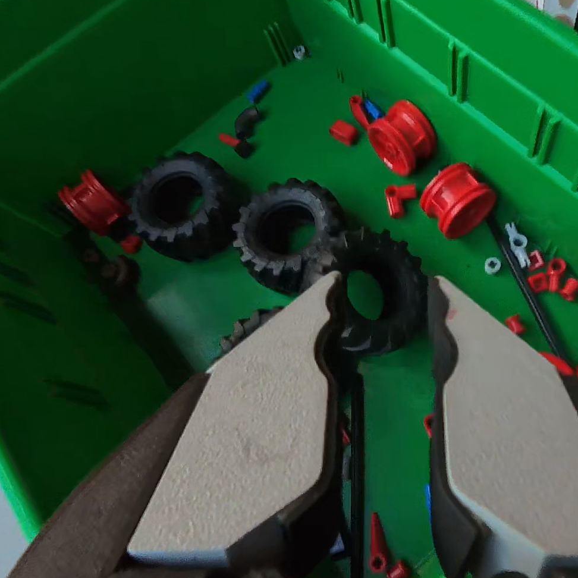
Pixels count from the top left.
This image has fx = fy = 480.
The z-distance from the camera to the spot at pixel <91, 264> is 0.297 metres.
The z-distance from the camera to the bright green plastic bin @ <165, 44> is 0.273 metres.
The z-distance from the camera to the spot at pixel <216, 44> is 0.287 metres.
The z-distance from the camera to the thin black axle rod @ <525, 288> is 0.206 metres.
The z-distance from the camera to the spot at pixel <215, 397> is 0.092 metres.
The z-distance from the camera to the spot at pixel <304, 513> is 0.068 metres.
